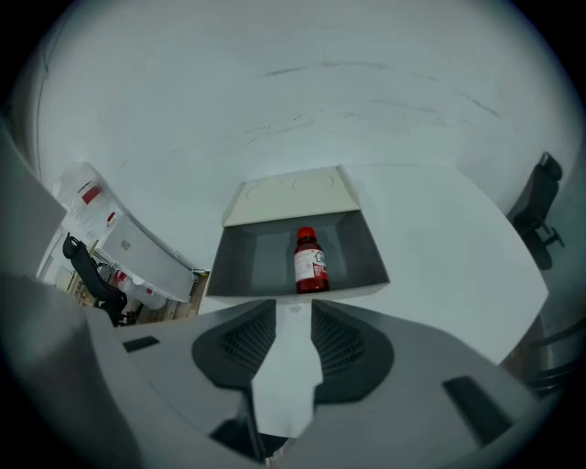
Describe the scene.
A gripper with dark, ridged fingers faces a white table against a pale wall. On the table is an open box with a grey interior, holding a red-capped bottle with a white and red label. Black chairs stand to the left and right, and there is some clutter on the left side.
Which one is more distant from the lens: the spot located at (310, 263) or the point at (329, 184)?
The point at (329, 184)
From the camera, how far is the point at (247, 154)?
376 millimetres
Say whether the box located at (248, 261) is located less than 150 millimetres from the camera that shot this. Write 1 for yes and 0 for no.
0
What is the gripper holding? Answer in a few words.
Nothing, it's empty.
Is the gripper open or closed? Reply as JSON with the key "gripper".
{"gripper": "open"}
